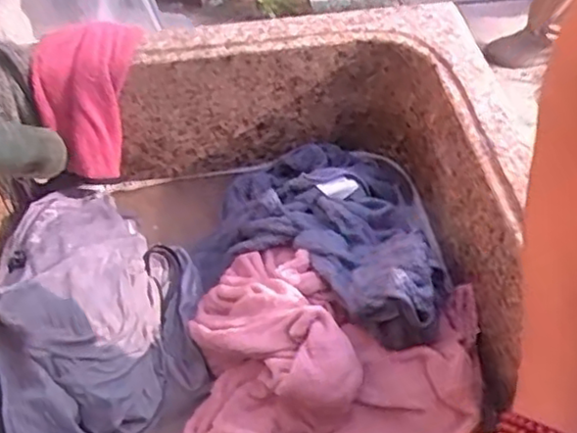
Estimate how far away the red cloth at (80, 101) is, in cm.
70.1
